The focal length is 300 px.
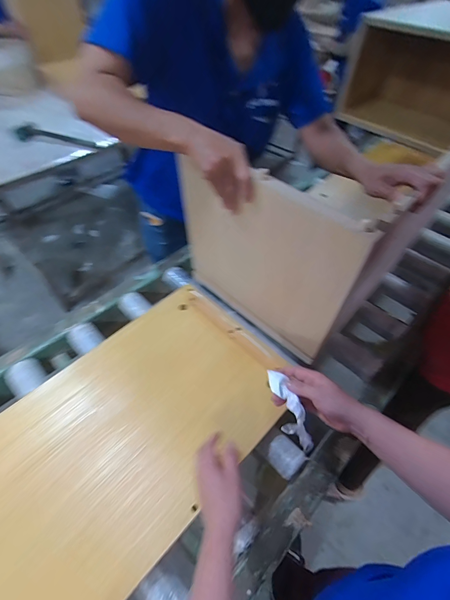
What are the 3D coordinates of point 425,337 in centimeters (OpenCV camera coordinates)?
(48.1, 9.0, 71.5)

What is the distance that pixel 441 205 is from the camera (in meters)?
1.049

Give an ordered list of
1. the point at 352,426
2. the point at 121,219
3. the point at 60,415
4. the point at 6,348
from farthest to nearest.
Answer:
the point at 121,219 → the point at 6,348 → the point at 60,415 → the point at 352,426

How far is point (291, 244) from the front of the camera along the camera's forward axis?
503 mm

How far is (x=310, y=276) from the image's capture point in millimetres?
531

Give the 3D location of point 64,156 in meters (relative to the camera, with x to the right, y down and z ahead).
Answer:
(-0.612, -0.550, 1.139)

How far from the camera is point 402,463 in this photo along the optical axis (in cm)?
40.7

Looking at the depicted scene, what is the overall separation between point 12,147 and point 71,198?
129.9cm

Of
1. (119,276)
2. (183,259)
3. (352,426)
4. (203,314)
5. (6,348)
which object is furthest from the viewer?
(119,276)

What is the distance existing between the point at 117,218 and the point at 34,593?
1937mm

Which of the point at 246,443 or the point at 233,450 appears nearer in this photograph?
the point at 233,450

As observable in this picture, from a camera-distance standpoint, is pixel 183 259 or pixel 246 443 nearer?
pixel 246 443

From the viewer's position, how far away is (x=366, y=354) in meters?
0.723

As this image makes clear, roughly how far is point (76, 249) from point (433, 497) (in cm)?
204.5

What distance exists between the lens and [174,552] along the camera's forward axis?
20.29 inches

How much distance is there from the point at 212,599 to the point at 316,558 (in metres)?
0.947

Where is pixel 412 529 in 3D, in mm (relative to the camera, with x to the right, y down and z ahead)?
(666, 817, 1059)

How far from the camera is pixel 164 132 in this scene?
0.487m

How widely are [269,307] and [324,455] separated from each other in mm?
311

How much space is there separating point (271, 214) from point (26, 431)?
592 millimetres

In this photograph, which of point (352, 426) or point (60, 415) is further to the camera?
point (60, 415)

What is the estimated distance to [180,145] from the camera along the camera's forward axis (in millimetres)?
488

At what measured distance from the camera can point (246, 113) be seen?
2.110ft
